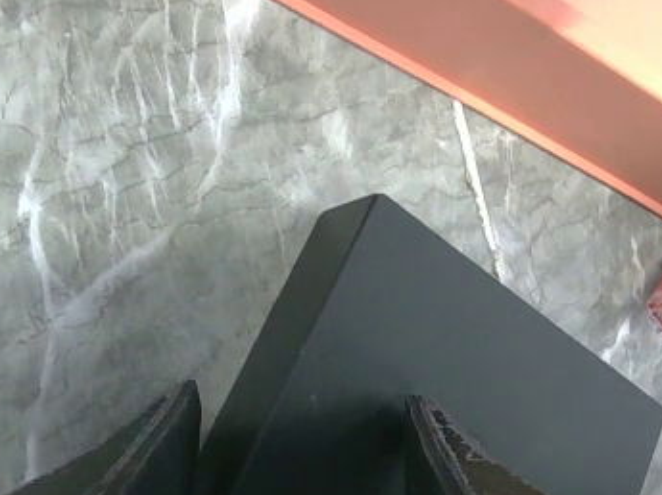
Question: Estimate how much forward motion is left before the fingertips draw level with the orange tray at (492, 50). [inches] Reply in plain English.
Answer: Along the tool axis, the orange tray at (492, 50) sits beyond the tool tip by 3.0 inches.

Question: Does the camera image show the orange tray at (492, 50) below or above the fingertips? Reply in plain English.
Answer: The orange tray at (492, 50) appears above the fingertips in the camera image.

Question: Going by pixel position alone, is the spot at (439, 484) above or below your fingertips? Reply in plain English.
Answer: The spot at (439, 484) appears below the fingertips in the frame.

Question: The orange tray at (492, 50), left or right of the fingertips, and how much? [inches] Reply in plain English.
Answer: The lateral move that lines the hand up with the orange tray at (492, 50) is 1.6 inches to the right.

